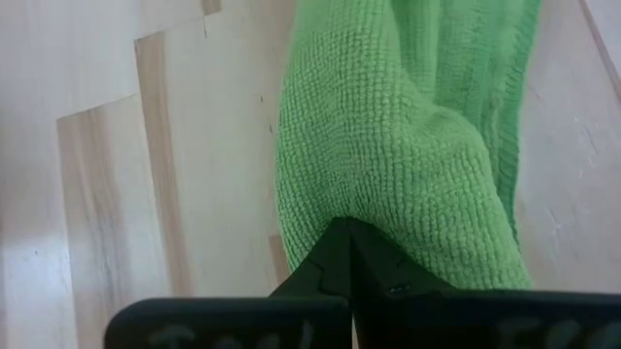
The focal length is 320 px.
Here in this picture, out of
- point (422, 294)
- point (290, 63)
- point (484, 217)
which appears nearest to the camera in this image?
point (422, 294)

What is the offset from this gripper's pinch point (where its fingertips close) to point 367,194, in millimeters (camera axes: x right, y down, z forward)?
(7, -13, -10)

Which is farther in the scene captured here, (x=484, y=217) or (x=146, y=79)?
(x=146, y=79)

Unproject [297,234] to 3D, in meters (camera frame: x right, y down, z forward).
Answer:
(-0.005, 0.019, 0.105)

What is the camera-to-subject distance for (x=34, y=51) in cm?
13.1

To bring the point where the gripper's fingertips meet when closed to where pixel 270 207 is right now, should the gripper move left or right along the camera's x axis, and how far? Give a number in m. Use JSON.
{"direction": "left", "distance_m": 0.025}

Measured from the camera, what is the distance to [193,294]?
4.29 inches

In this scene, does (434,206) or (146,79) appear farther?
(146,79)

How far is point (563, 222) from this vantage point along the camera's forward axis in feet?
0.31

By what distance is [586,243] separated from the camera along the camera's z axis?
92 mm

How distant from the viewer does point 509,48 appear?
4.12 inches

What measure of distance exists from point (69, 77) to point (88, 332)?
0.326 ft

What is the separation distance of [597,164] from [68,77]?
0.628 ft

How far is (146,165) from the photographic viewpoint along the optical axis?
0.383ft

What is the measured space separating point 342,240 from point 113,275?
0.09 metres

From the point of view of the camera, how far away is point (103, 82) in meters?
0.12

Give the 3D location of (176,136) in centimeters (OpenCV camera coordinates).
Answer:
(-5.0, -1.5, 11.6)

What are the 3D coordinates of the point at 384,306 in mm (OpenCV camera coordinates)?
(15, 26, 63)

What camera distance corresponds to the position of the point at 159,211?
0.11 m

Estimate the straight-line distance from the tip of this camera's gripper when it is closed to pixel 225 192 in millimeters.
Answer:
43

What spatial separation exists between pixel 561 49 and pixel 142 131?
14.7 cm

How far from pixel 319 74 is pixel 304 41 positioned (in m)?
0.01

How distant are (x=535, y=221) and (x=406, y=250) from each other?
4.0 cm

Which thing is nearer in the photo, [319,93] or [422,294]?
[422,294]

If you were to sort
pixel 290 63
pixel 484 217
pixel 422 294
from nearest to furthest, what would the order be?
pixel 422 294 < pixel 484 217 < pixel 290 63

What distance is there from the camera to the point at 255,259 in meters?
0.11

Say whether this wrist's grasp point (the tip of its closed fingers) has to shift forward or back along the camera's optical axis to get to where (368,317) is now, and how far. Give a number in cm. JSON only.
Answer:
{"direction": "back", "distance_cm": 3.4}
